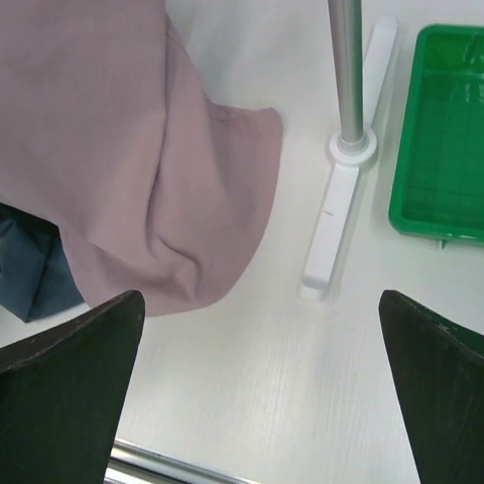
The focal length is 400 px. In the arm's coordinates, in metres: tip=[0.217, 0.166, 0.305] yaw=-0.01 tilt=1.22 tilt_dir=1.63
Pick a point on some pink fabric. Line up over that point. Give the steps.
Pink fabric: pixel (84, 125)
Spot straight below the gripper: (315, 354)
Error right in the image ≈ -0.224 m
Error up in the image ≈ 0.223 m
Image right, in the arm's axes = (cos(yaw), sin(yaw)) = (cos(-0.01), sin(-0.01)) = (1.000, -0.010)
Image up, in the arm's axes = (-sin(yaw), cos(yaw)) = (0.010, 1.000)
Move = error right × image right + error up × image up = -0.224 × (1.000, -0.010) + 0.223 × (0.010, 1.000) = (-0.222, 0.225) m
New position = tip + move = (0.217, 0.166) + (-0.222, 0.225) = (-0.005, 0.391) m
Distance to move = √((-0.222)² + 0.225²) = 0.316 m
Lined up before the move (within 0.02 m)? 0.316 ≥ 0.02, so no
